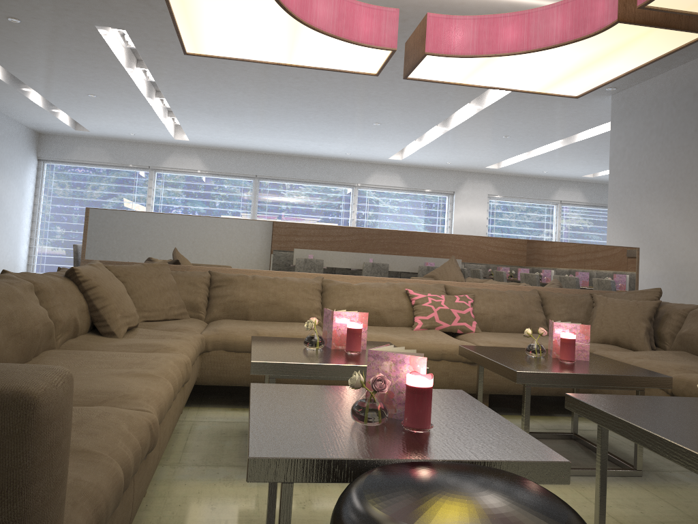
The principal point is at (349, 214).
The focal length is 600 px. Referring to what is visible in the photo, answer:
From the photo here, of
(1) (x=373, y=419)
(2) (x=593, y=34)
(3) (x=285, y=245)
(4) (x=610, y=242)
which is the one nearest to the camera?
(1) (x=373, y=419)

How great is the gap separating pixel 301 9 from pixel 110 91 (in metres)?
4.71

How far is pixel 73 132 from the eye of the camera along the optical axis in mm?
9579

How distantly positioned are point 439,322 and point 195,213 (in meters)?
7.47

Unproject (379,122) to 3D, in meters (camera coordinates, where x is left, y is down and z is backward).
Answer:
(-0.38, -1.14, -7.49)

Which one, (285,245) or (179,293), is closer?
(179,293)

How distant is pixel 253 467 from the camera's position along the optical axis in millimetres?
1139

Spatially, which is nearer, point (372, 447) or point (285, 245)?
point (372, 447)

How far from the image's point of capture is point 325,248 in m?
3.96

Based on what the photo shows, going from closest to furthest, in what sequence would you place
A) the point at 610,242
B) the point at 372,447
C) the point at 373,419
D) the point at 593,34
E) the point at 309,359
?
the point at 372,447, the point at 373,419, the point at 309,359, the point at 593,34, the point at 610,242

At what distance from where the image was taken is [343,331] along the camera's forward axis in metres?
2.56

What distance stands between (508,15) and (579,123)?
13.8 feet

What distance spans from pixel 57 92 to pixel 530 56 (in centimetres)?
585

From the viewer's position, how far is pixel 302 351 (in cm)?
243

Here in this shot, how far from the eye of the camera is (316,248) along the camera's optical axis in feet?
13.0

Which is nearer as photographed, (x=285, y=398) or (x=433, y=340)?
(x=285, y=398)

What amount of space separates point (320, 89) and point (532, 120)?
2.50m

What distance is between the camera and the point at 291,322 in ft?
11.6

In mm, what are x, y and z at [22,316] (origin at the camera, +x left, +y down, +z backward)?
(1025, 319, -1893)

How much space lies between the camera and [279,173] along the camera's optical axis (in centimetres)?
1041

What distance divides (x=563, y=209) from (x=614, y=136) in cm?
598

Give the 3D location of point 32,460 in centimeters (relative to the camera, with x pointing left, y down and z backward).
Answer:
(37, 29, -71)

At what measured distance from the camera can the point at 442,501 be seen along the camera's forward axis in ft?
2.97
